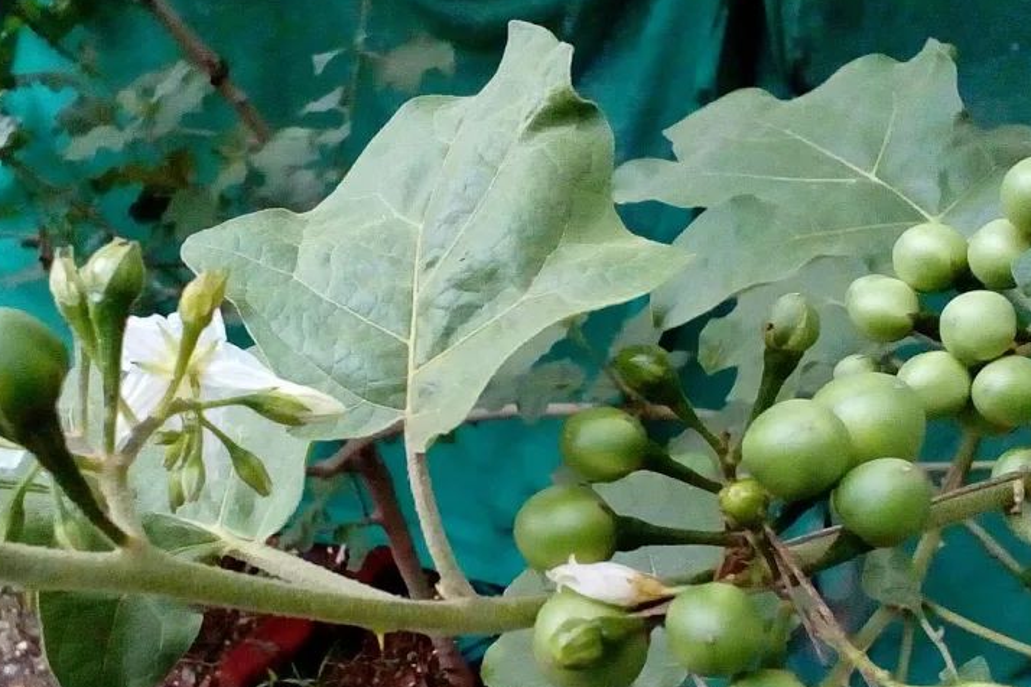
Depth of the white star-shaped flower at 204,370 from the viewer?
A: 51.7 cm
B: 31.0 cm
C: 18.6 cm

C

The thorny stem at 435,528 — depth?
A: 38.7 cm
B: 10.0 cm
C: 19.7 cm

C

The broad green leaf at 439,251 is how far from the camera?
A: 81.0 cm
B: 40.9 cm
C: 160.6 cm
D: 20.6 cm

D

How far does the surface at 104,641 lie from the point of view of this shot?
A: 40.9 cm
B: 20.5 cm
C: 81.5 cm
D: 10.3 cm

B

